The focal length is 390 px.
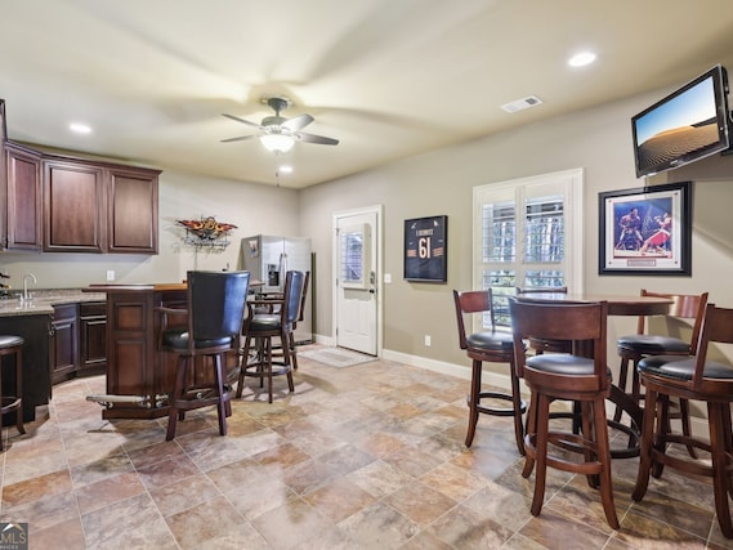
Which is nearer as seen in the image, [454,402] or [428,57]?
[428,57]

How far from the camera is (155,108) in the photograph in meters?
3.46

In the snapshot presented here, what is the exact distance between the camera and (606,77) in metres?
2.96

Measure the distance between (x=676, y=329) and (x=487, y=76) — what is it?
7.97 feet

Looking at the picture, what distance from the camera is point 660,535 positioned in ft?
6.18

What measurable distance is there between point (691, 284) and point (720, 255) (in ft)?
0.87

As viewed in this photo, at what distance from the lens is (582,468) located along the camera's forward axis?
6.32 ft

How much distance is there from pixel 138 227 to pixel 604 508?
5.39 metres

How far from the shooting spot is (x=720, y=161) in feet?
9.45

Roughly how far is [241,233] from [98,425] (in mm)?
3710

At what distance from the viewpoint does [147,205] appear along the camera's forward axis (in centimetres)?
504

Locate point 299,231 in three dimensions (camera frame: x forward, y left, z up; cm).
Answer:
(700, 120, 78)

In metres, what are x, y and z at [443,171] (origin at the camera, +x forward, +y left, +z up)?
(4.70, -0.92, 1.23)

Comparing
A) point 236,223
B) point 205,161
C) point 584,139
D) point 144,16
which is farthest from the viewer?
point 236,223

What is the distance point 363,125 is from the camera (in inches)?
155

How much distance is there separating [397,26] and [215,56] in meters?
1.24

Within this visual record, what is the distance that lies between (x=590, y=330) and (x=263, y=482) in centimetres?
196

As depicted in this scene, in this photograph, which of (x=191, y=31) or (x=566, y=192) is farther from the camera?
(x=566, y=192)

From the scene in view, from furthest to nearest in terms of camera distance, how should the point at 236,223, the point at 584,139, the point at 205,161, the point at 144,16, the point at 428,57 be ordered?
the point at 236,223 → the point at 205,161 → the point at 584,139 → the point at 428,57 → the point at 144,16

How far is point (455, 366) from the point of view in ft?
15.0

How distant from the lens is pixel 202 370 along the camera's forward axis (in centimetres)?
359

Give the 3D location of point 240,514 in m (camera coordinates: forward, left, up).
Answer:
(1.99, 0.65, -1.22)

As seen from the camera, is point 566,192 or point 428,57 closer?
point 428,57
